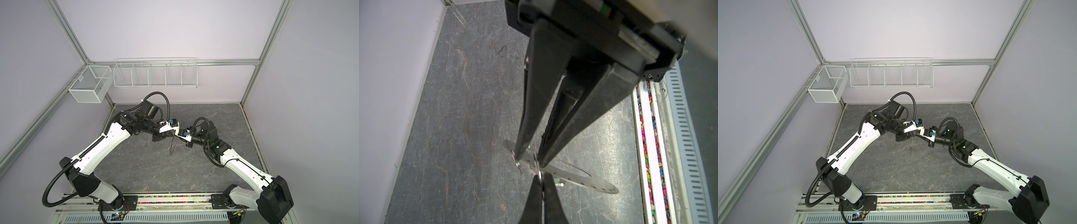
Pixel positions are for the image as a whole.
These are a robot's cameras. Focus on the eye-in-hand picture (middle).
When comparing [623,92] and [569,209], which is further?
[569,209]

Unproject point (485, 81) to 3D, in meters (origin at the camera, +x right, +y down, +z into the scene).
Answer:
(-0.189, -0.095, 0.438)

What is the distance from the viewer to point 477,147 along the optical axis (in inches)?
15.18

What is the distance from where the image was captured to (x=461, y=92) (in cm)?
44.1

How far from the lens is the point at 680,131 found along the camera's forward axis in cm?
32.1

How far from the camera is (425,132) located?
42.3 cm

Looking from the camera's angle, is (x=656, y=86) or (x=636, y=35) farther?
(x=656, y=86)

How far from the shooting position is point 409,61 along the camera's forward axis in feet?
1.506

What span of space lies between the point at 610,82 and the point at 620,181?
0.350 meters

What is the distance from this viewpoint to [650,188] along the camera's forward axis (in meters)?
0.304

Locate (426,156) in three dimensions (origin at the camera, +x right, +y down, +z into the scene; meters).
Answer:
(-0.365, 0.137, 0.403)

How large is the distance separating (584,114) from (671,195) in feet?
1.323

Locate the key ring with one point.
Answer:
(598,185)

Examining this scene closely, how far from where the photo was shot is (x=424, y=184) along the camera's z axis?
38.1 cm

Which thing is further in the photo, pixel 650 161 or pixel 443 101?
pixel 443 101

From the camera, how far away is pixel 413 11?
470mm

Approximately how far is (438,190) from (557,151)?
0.468 metres

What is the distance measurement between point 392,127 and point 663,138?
810 mm
